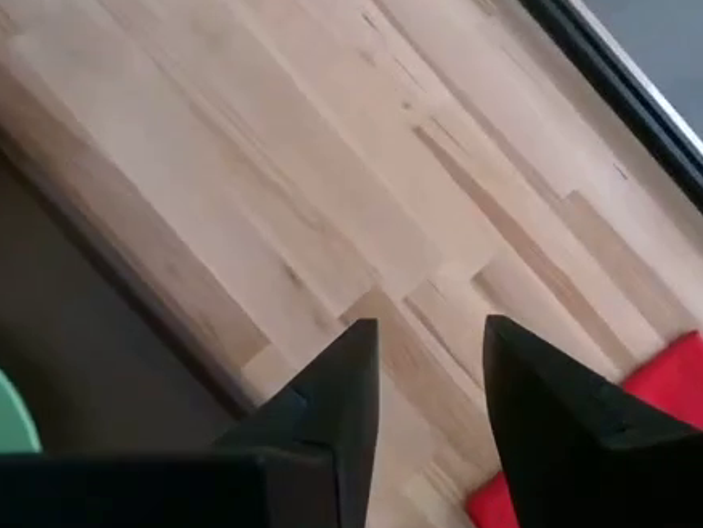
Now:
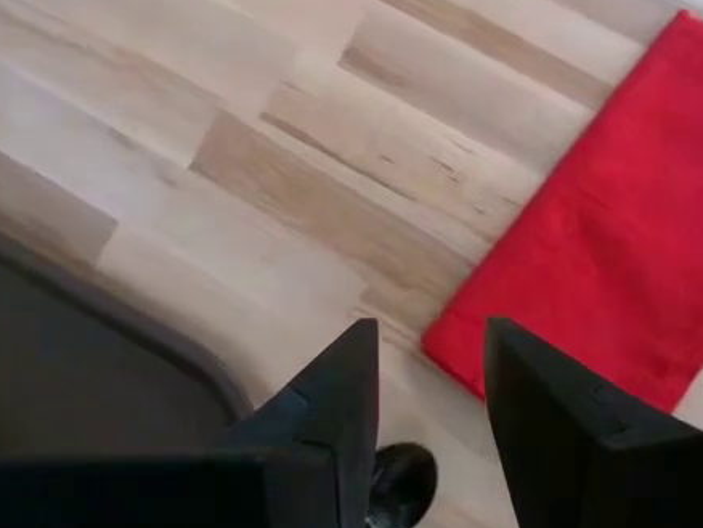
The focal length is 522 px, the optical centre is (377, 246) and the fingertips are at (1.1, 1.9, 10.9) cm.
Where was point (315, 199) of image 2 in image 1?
[421, 373]
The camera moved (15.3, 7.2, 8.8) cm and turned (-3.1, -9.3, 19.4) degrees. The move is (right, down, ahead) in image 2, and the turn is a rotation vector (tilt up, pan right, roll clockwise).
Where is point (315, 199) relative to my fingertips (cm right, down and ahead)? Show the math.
Match in image 1: (421, 373)
Lens distortion: small
With the camera's turn undone = (421, 373) rotated by (3.1, 9.3, -19.4) degrees = (542, 311)
Parallax in x = 542 − 315 = 227 px
Pixels from centre = 542 − 377 = 165 px
Depth = (focal length × move right − pixels from centre × move ahead) / parallax = (522 × 15.3 − 165 × 8.8) / 227 = (7986.6 − 1452) / 227 = 6534.6 / 227 = 28.8 cm
Right of the camera = (x − centre x) × depth / focal length = (315 − 377) × 28.8 / 522 = -3.4 cm
Down from the camera = (y − centre y) × depth / focal length = (199 − 246) × 28.8 / 522 = -2.6 cm
Offset = (right, down, depth) − fingertips = (-3.4, -2.6, 28.8) − (1.1, 1.9, 10.9) = (-4.5, -4.5, 17.9) cm
Between the fingers? no
